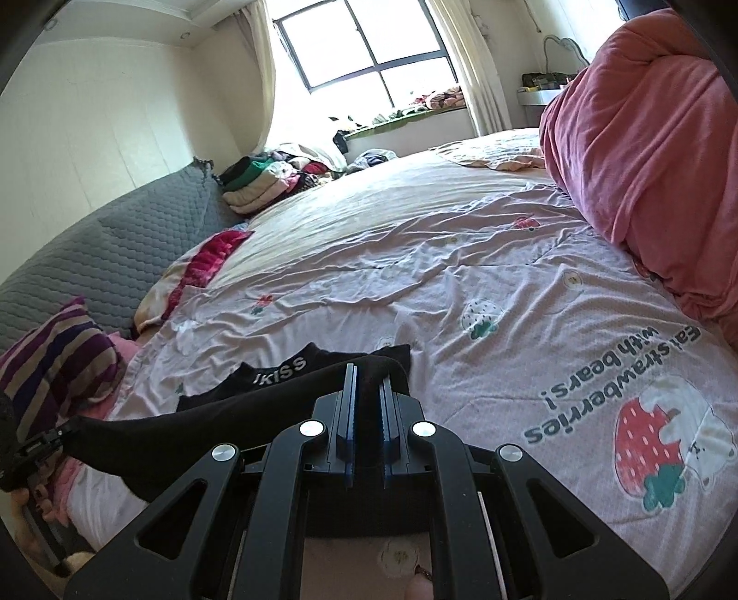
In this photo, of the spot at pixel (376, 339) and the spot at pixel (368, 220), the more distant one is the spot at pixel (368, 220).
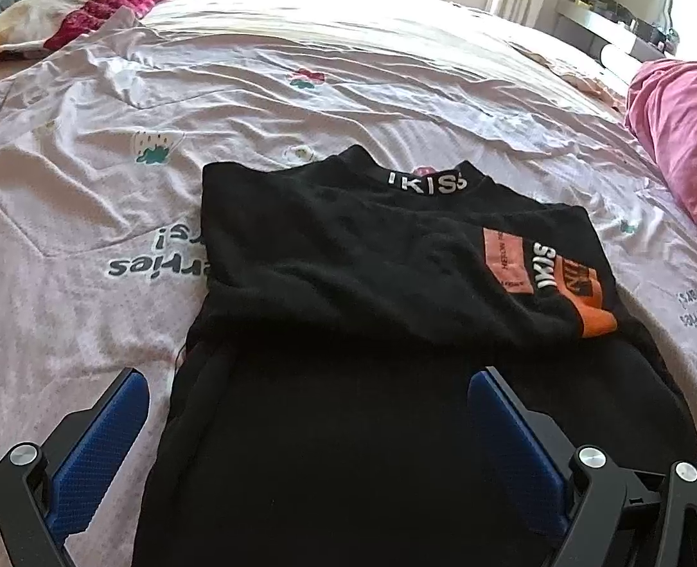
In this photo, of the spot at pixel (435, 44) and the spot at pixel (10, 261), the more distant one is the spot at pixel (435, 44).
